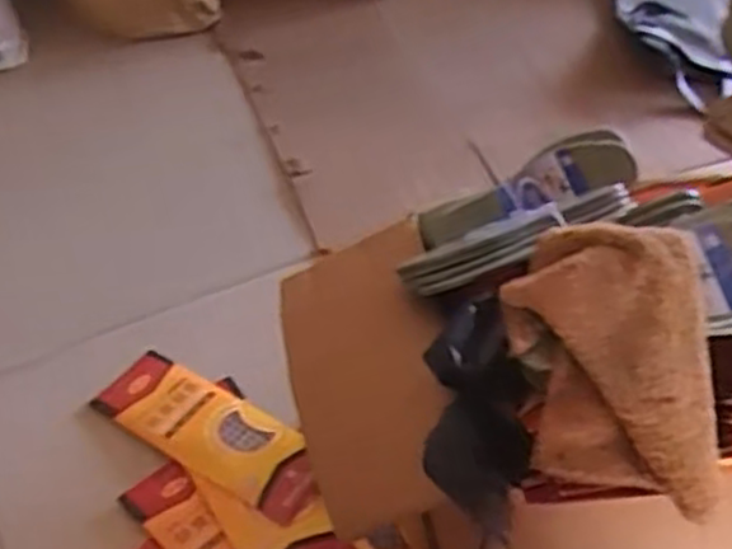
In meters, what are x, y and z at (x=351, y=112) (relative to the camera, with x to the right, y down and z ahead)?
(-0.025, -0.280, 1.586)

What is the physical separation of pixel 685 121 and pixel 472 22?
42.8cm

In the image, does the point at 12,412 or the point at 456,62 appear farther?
the point at 456,62

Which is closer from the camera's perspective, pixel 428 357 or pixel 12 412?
pixel 428 357

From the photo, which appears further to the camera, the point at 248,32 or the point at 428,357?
the point at 248,32

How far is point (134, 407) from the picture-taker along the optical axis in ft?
3.531

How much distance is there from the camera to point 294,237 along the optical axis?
1.410 metres

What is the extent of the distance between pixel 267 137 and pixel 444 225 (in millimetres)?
576

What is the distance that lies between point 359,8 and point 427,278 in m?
1.011

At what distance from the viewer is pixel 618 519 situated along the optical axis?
835 millimetres

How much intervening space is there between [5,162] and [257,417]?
30.57 inches

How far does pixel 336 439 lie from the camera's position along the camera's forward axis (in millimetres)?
826

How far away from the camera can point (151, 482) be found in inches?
39.94

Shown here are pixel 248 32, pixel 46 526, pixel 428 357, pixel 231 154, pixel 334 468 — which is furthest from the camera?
pixel 248 32

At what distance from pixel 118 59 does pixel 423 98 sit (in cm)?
52.4

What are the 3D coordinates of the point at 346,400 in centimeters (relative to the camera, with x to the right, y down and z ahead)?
(-1.8, 11.4, 83.4)

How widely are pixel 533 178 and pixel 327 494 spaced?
0.356m

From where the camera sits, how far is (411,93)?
62.83 inches

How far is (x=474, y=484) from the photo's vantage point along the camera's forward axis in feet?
2.173

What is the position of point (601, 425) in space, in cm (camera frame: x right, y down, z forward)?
(16.8, 10.7, 65.9)

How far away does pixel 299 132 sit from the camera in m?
1.581

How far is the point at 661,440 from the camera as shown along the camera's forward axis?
63.2cm

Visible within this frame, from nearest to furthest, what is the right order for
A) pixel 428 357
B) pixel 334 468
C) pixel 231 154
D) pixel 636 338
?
1. pixel 636 338
2. pixel 428 357
3. pixel 334 468
4. pixel 231 154
